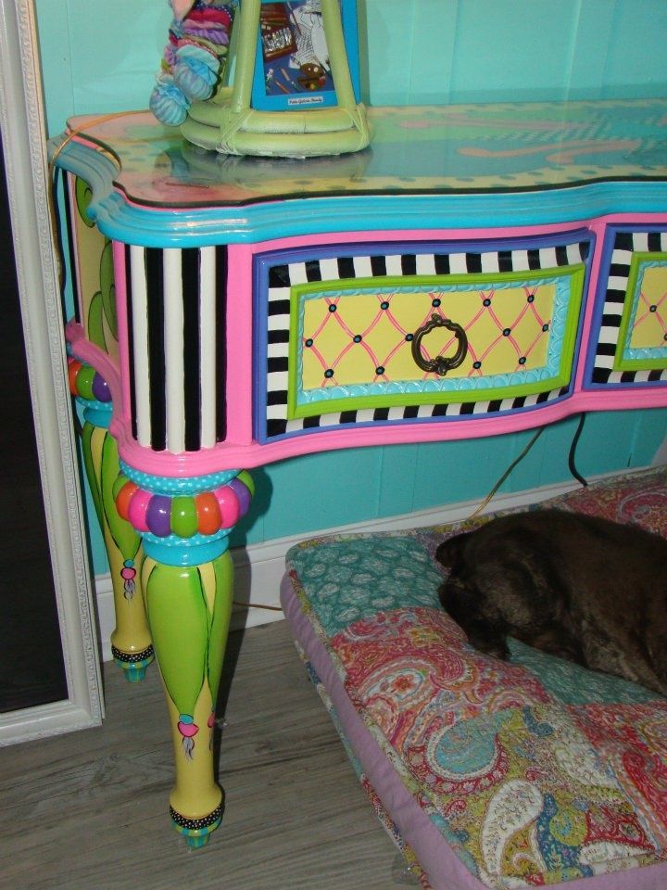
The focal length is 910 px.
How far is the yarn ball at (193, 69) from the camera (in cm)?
94.0
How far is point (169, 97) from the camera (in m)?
0.993
